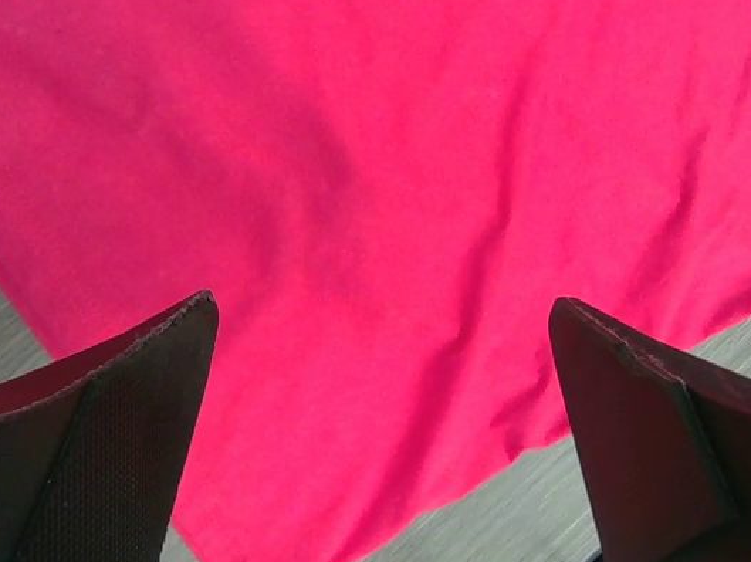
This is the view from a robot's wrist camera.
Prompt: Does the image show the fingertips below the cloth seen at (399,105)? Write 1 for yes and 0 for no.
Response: 1

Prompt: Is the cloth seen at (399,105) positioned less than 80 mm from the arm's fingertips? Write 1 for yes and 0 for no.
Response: 0

